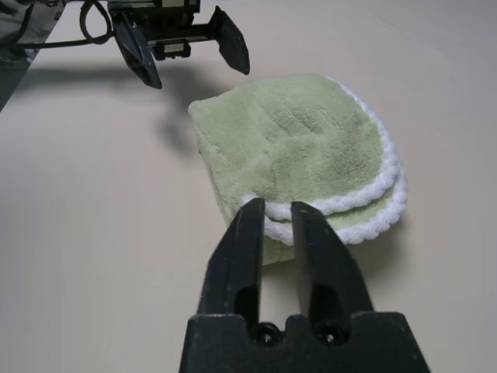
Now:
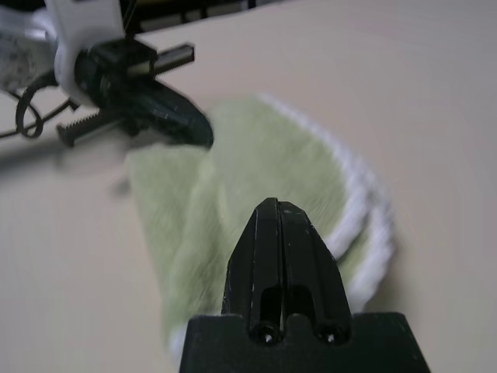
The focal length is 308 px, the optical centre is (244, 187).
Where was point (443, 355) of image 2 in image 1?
[415, 290]
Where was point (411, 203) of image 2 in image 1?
[418, 196]
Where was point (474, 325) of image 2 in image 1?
[442, 280]
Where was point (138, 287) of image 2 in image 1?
[201, 204]
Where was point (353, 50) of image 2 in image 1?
[399, 71]
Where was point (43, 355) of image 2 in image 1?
[131, 229]
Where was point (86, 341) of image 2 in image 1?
[162, 228]
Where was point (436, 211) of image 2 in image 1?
[435, 206]
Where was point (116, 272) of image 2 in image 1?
[185, 190]
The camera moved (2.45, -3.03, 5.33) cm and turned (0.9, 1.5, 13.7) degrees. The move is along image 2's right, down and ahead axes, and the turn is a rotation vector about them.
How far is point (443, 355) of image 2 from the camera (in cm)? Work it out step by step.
In image 1: (415, 290)
Lens distortion: small
With the camera's turn undone = (415, 290) rotated by (-0.9, -1.5, -13.7) degrees = (425, 252)
Parallax in y = 252 - 355 = -103 px
Pixels from centre = 252 - 187 = 65 px
Depth = (focal length * move down - pixels from centre * move ahead) / parallax = (308 * (-3.03) - 65 * 5.33) / (-103) = (-933.24 - 346.45) / (-103) = -1279.69 / (-103) = 12.4 cm
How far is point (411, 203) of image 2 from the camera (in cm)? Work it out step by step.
In image 1: (418, 196)
Lens distortion: small
With the camera's turn undone = (418, 196) rotated by (-0.9, -1.5, -13.7) degrees = (405, 161)
Parallax in y = 161 - 203 = -42 px
Pixels from centre = 161 - 187 = -26 px
Depth = (focal length * move down - pixels from centre * move ahead) / parallax = (308 * (-3.03) - (-26) * 5.33) / (-42) = (-933.24 - (-138.58)) / (-42) = -794.66 / (-42) = 18.9 cm
